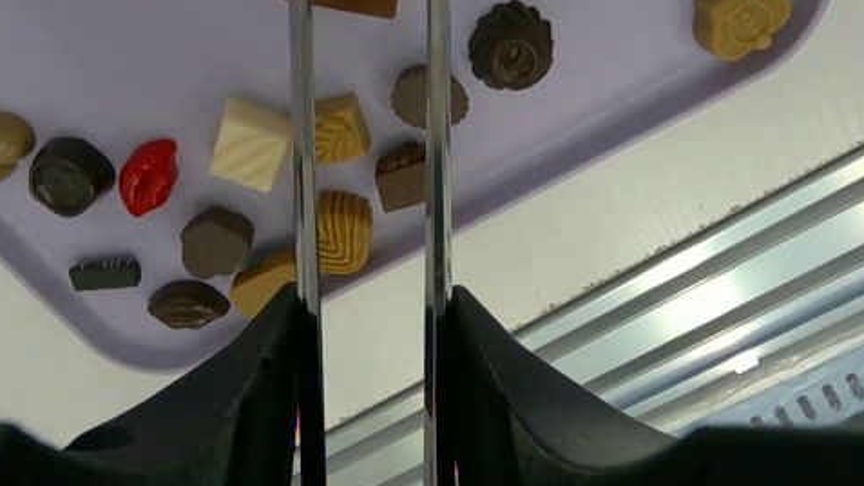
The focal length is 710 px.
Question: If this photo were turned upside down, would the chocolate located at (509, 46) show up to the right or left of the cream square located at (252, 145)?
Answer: left

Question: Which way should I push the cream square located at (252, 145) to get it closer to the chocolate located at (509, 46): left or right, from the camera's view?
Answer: right

